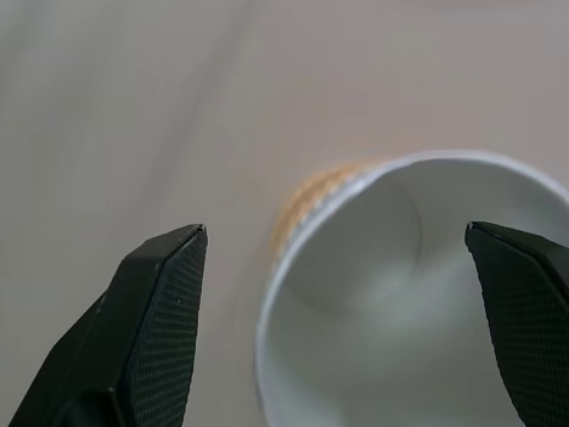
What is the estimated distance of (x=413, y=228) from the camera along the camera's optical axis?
0.516 feet

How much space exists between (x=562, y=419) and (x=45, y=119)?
151 millimetres

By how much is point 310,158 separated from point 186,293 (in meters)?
0.083

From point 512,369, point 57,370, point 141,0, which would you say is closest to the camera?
point 57,370

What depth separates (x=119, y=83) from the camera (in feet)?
0.489

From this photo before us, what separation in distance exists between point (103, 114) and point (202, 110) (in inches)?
1.22

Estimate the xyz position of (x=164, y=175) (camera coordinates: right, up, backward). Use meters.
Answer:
(-0.039, 0.012, -0.156)

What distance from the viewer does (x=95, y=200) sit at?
0.508 ft

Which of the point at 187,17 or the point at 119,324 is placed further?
the point at 187,17

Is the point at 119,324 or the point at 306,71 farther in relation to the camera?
the point at 306,71

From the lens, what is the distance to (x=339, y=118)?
0.517ft

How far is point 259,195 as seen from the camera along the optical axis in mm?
160

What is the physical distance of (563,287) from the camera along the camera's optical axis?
7.0 centimetres

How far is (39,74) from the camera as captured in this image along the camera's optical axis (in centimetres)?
14.6

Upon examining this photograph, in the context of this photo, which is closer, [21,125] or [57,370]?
[57,370]

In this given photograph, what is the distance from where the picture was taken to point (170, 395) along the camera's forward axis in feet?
0.245

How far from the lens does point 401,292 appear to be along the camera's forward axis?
158 millimetres

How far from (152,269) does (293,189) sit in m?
0.090

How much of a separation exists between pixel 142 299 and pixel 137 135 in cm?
9.6

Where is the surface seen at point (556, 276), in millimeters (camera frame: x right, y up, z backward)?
(41, -9, -72)

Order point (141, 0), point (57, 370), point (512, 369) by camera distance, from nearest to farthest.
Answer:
1. point (57, 370)
2. point (512, 369)
3. point (141, 0)

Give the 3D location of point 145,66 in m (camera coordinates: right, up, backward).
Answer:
(-0.044, 0.046, -0.149)

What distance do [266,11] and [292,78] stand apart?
2.3 centimetres
